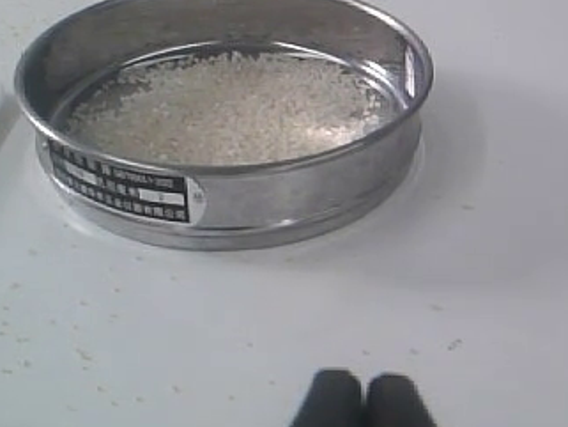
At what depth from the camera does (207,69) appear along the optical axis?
0.534 m

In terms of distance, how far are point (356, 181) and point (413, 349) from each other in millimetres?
92

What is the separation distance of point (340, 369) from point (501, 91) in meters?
0.245

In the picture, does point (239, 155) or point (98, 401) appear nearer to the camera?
point (98, 401)

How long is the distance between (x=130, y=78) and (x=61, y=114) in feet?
0.184

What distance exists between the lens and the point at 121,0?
0.518 meters

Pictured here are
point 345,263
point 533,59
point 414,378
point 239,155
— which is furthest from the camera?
point 533,59

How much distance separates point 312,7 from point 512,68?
130 mm

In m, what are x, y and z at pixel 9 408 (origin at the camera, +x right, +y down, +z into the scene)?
(-0.101, 0.072, 0.337)

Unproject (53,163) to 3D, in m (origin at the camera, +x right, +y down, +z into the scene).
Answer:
(-0.106, -0.023, 0.416)

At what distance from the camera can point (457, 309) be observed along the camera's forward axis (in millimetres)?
365

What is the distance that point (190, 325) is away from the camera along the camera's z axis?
366 millimetres

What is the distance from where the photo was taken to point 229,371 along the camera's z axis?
1.128 feet

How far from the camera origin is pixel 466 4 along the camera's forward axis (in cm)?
61.5

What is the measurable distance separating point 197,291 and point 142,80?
0.626 feet

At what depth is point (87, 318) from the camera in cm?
37.3

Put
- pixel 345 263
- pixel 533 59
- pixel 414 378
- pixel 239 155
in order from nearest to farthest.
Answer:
pixel 414 378 → pixel 345 263 → pixel 239 155 → pixel 533 59

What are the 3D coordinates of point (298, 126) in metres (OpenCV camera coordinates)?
(0.008, -0.048, 0.482)

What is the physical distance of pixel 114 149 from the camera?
47.2 cm

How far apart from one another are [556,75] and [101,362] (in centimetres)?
32.9

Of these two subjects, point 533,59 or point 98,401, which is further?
point 533,59

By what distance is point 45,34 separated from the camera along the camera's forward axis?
486mm

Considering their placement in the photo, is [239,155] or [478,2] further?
[478,2]
